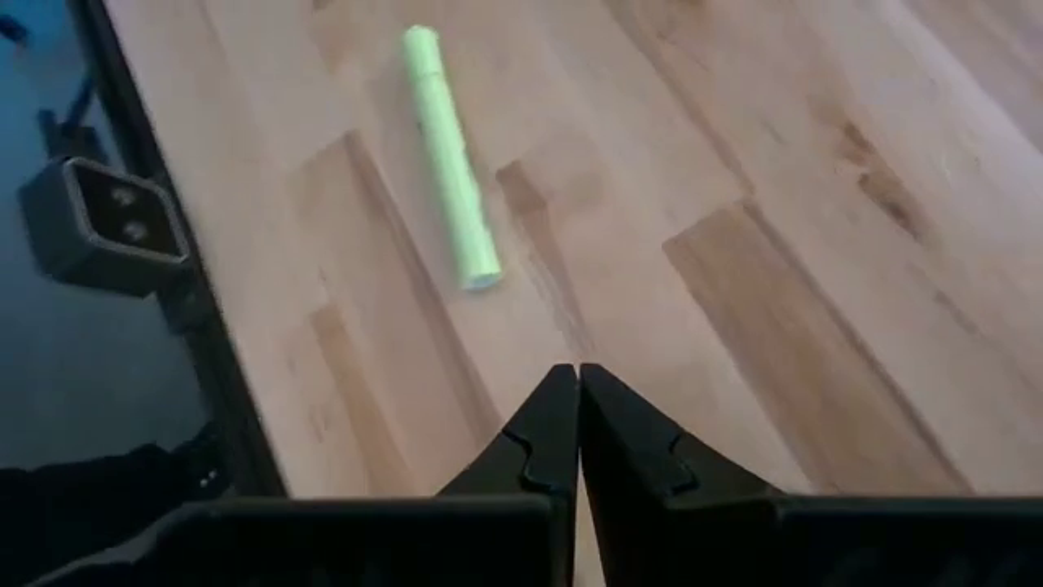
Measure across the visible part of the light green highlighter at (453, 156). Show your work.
Physical size ≈ 1.6 cm
Endpoints: (429, 162), (467, 153)
Size in the image = √((467 - 429)² + (162 - 153)²) = 39 px
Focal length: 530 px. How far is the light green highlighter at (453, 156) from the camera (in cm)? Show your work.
Depth = focal length × physical size / size in the image = 530 × 1.6 / 39 = 21.7 cm
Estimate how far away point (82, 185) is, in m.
0.204
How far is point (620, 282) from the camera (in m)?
0.208
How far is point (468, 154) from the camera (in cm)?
23.0
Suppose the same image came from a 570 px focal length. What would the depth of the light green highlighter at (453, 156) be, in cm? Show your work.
Depth = focal length × physical size / size in the image = 570 × 1.6 / 39 = 23.4 cm
